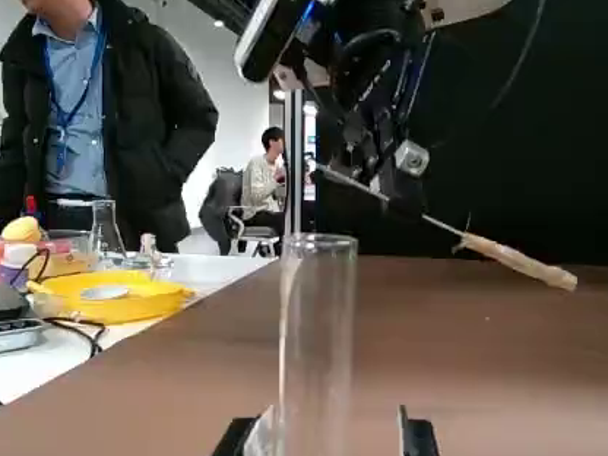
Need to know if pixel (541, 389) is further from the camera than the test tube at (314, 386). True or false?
true
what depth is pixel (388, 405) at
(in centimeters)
I'd say 46.8 cm.
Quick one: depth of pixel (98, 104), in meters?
The depth is 1.341 m.
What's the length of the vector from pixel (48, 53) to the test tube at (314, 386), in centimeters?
roughly 139.3 cm
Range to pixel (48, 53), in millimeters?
1347 mm.
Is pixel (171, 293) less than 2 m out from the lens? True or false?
true
